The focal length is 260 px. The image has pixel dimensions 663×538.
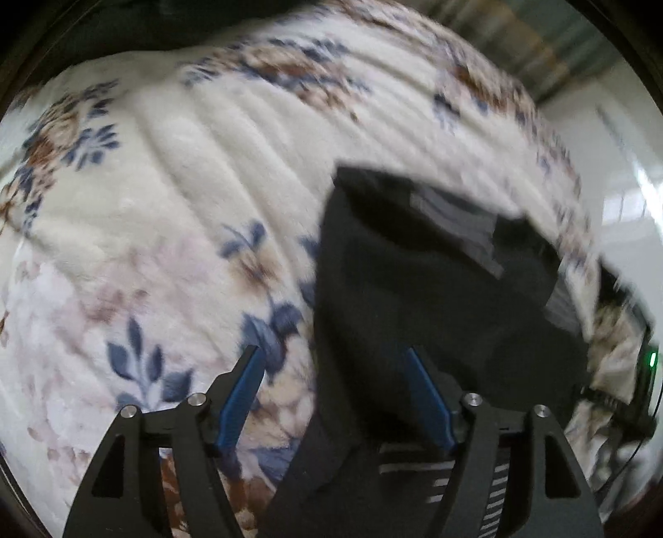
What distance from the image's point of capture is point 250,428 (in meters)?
0.125

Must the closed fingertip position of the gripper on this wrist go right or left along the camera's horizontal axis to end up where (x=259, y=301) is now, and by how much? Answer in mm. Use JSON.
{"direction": "left", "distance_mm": 46}

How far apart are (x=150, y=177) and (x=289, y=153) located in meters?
0.110

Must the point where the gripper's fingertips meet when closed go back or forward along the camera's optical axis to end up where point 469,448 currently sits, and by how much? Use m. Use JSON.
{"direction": "back", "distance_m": 0.079}

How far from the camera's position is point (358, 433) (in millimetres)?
144

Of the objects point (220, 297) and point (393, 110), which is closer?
point (220, 297)

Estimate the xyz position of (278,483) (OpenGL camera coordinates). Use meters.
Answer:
(-0.036, -0.128, -0.119)

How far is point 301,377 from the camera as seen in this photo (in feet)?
0.475

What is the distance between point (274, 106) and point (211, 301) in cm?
17.9

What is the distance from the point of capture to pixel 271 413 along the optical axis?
13.2 cm

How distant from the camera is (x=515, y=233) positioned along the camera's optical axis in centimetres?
24.7

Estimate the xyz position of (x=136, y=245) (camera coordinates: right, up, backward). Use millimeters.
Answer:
(-124, 22, -123)

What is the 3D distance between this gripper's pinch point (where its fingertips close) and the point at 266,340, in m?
0.043

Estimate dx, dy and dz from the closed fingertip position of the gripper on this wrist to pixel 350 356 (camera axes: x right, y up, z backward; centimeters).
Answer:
(1.0, -1.4, -2.5)

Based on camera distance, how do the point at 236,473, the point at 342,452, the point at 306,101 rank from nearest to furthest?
1. the point at 236,473
2. the point at 342,452
3. the point at 306,101

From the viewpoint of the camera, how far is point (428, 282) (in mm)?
188

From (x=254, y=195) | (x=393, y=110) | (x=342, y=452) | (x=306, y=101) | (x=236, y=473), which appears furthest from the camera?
(x=393, y=110)

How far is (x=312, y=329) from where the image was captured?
0.157 meters

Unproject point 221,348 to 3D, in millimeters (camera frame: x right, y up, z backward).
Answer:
(-65, -39, -132)

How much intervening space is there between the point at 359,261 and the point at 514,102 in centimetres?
72.8

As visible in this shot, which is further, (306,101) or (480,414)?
(306,101)

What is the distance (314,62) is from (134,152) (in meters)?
0.228

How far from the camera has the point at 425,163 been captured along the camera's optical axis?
234 millimetres

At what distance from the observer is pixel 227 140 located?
163 millimetres

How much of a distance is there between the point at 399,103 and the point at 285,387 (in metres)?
0.320

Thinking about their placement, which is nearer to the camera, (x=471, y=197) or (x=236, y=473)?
(x=236, y=473)

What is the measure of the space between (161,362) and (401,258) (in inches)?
6.97
